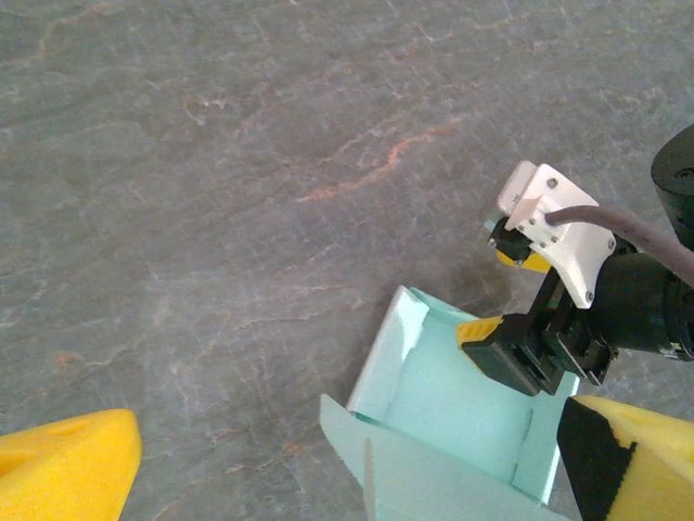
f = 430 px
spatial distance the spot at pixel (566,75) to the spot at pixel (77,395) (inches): 21.4
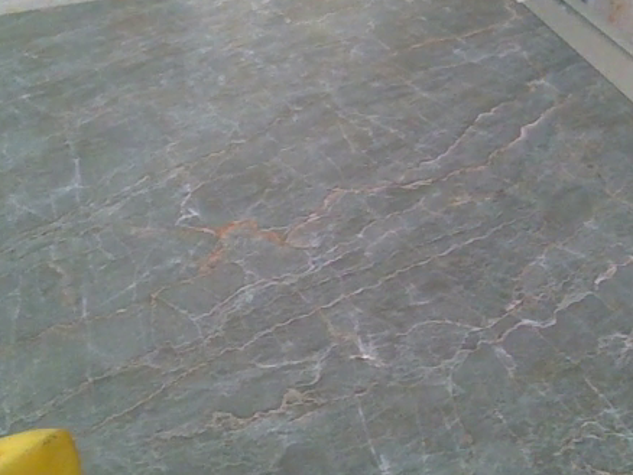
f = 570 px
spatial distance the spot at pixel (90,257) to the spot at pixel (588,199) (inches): 8.1
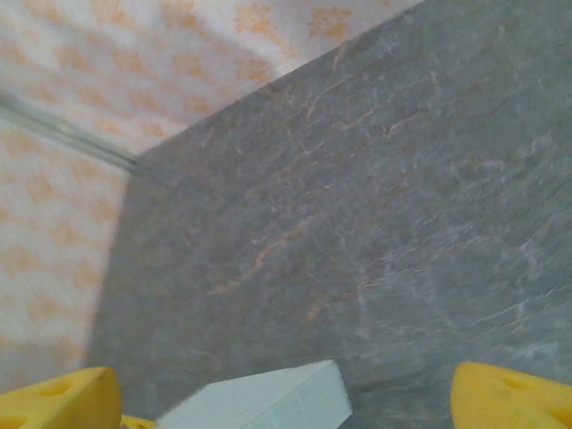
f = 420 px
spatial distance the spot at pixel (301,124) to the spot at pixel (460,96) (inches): 8.2
